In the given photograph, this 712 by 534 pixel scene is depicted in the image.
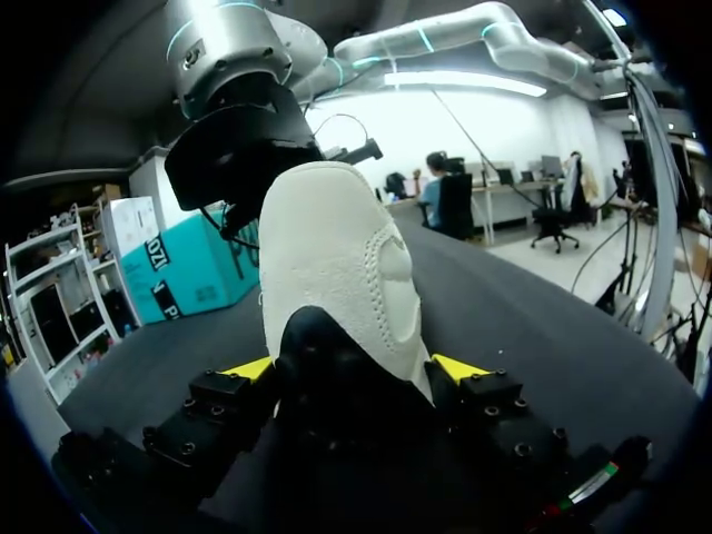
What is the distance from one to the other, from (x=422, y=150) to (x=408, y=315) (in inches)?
137.93

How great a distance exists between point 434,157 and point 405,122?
4.783ft

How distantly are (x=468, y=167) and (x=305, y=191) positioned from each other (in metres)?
3.632

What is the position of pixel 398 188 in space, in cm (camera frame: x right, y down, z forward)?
(55.6, -111.1, 292.5)

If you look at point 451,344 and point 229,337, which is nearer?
point 451,344

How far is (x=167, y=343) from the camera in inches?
9.85

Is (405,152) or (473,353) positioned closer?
(473,353)

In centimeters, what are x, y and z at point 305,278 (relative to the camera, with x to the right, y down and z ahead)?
(-1.8, 0.2, 8.4)

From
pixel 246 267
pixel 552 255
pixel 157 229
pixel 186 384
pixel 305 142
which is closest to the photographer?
pixel 305 142

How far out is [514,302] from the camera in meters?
0.175

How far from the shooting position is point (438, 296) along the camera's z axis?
22.5 cm

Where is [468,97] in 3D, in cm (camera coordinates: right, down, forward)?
(180.8, -282.8, 267.3)

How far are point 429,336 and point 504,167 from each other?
3.998m

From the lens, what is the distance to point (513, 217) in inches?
129.52

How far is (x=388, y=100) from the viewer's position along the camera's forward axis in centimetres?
273.9

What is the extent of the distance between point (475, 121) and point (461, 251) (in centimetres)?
381.5

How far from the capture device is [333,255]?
3.25 inches

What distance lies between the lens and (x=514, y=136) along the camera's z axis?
111.51 inches

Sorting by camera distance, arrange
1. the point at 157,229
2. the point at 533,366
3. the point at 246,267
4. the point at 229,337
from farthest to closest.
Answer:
the point at 157,229
the point at 246,267
the point at 229,337
the point at 533,366

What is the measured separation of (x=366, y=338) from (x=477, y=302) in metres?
0.157

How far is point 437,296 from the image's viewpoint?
226mm

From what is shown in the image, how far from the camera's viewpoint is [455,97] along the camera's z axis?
8.815 feet

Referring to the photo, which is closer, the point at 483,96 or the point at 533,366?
the point at 533,366
